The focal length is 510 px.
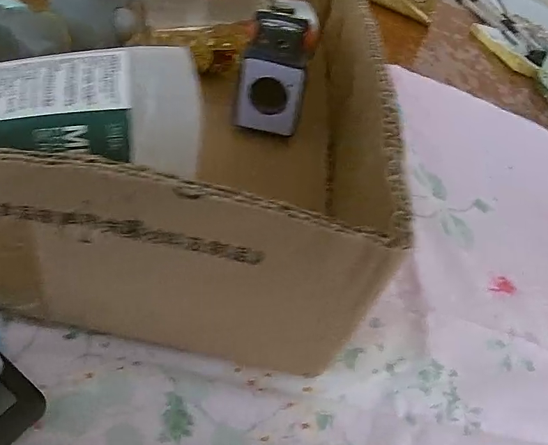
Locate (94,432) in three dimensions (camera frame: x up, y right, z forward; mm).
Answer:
(-66, -56, 147)

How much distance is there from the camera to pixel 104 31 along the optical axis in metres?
0.217

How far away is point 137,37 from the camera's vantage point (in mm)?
231

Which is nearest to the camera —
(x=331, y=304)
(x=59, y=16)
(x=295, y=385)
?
(x=331, y=304)

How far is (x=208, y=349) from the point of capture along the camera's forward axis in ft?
0.541

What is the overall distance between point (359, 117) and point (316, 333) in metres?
0.094

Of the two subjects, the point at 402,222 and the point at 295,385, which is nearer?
the point at 402,222

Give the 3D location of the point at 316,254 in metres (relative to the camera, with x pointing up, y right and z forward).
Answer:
(-0.008, 0.010, 0.127)

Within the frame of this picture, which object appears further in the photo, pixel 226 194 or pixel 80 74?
pixel 80 74

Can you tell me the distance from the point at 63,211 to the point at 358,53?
16.0 centimetres

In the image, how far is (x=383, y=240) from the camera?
0.125 meters

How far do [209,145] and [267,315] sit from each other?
0.341ft

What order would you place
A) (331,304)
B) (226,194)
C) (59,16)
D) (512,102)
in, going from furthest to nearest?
(512,102) > (59,16) > (331,304) > (226,194)

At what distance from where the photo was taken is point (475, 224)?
0.269 m

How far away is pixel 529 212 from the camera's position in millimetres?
296

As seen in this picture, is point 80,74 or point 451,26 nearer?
point 80,74

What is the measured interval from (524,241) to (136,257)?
0.754ft

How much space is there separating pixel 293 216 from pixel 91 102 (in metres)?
0.066

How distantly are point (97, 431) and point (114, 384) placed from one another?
0.69 inches

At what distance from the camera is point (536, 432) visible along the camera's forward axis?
194 mm

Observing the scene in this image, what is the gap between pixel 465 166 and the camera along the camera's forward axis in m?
0.303

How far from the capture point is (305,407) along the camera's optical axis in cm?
17.3

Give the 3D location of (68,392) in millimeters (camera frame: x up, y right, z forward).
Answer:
(-55, -67, 154)
